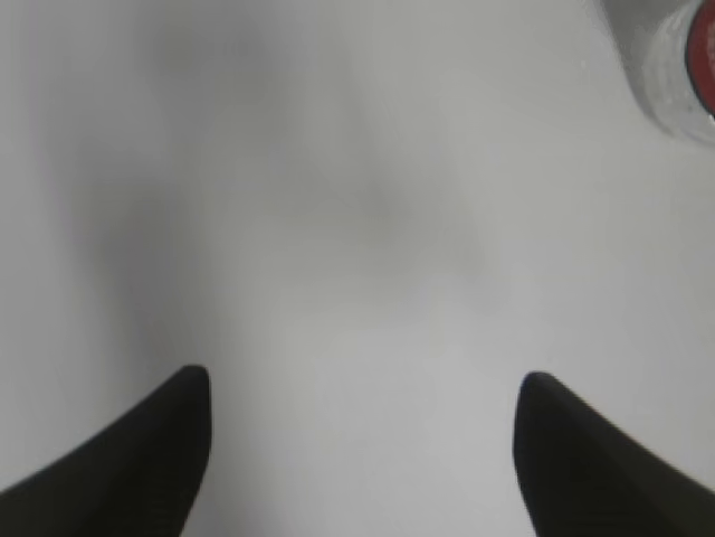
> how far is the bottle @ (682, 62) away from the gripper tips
7.2 in
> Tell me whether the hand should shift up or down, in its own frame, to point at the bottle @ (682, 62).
up
